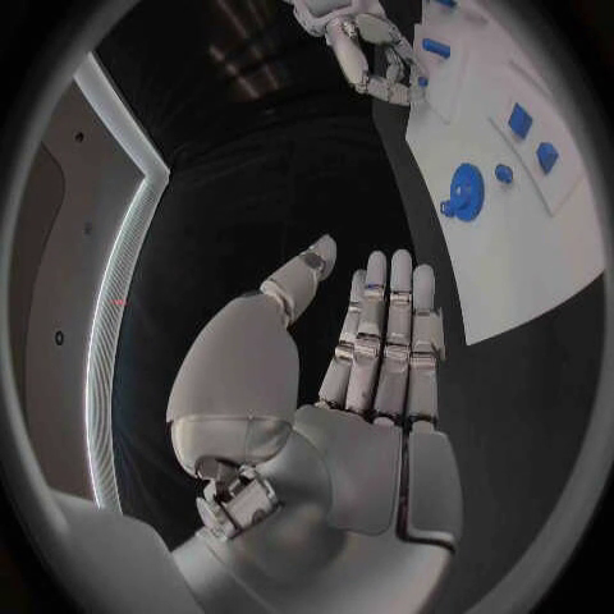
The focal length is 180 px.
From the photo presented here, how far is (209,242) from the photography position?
0.833m

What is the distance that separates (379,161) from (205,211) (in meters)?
1.015

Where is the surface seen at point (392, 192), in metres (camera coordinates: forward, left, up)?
(0.677, -0.380, 0.416)

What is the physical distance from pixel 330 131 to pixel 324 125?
64mm

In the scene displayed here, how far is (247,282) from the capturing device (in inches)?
28.90

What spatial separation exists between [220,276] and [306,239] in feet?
1.420

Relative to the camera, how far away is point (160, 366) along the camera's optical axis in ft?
2.465

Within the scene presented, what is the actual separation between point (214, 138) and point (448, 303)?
5.098 ft

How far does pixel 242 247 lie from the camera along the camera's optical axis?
77.6 centimetres

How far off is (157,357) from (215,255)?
0.602m

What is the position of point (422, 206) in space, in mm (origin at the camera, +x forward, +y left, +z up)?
(282, -228, 160)

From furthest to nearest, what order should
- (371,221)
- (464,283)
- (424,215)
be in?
(371,221) > (424,215) > (464,283)

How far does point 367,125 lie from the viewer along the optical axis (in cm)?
78.3

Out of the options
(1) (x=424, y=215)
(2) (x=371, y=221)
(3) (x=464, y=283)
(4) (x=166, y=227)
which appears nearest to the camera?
(3) (x=464, y=283)

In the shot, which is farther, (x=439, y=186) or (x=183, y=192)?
(x=183, y=192)

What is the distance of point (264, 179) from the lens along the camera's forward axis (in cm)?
83.7

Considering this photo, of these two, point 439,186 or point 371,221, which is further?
point 371,221

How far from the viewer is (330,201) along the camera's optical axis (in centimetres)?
73.2

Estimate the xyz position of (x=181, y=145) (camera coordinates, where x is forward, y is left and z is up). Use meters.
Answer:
(0.971, 1.066, 1.074)

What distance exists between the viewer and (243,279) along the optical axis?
0.741 metres

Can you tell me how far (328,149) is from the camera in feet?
2.608

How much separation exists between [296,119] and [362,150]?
19.07 inches

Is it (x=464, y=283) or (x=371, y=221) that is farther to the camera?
(x=371, y=221)
